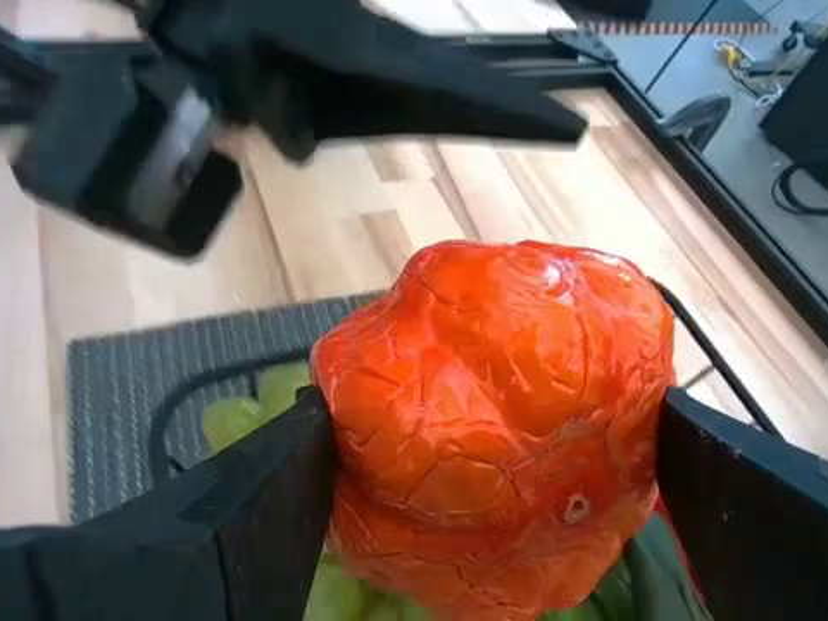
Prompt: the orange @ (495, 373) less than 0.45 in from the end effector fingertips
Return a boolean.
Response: False

